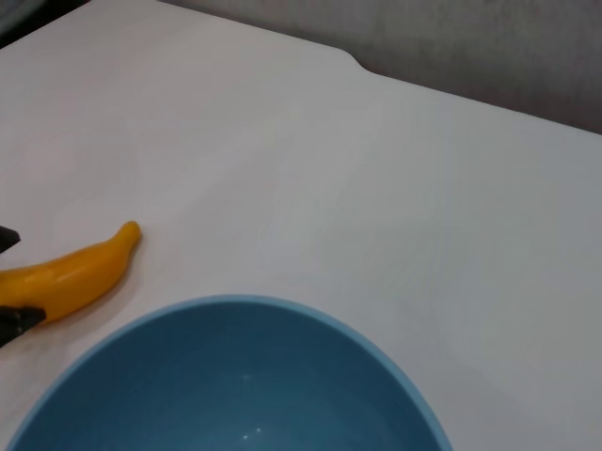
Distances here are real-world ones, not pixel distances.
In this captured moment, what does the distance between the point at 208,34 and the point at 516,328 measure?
0.505m

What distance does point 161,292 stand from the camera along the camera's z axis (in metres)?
0.391

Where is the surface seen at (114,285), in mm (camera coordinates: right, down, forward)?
(-135, 41, 401)

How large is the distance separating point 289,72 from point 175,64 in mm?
136

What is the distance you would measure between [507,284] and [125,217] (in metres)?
0.289

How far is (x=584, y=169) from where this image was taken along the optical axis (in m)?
0.430

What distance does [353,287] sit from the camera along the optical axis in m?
0.375

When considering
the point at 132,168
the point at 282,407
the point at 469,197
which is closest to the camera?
the point at 282,407

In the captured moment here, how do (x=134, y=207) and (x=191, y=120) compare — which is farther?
(x=191, y=120)

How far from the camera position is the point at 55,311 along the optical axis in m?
0.368

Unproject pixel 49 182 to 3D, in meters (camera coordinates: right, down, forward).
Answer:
(-0.224, -0.038, 0.498)

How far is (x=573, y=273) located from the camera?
36.3 cm

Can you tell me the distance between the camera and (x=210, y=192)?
0.465 m

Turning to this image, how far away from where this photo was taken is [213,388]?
11.40 inches

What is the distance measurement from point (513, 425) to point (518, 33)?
326 millimetres

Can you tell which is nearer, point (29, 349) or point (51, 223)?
point (29, 349)

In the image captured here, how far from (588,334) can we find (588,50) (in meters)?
0.238

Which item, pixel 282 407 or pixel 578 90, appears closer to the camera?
pixel 282 407

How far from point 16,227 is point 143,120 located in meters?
0.159

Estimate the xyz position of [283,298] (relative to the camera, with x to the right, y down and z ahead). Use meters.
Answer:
(-0.016, 0.047, 0.375)

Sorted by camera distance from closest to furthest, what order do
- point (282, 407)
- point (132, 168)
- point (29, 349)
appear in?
point (282, 407) → point (29, 349) → point (132, 168)

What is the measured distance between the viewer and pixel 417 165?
1.502 ft

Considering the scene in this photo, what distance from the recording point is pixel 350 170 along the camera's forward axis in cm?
46.4
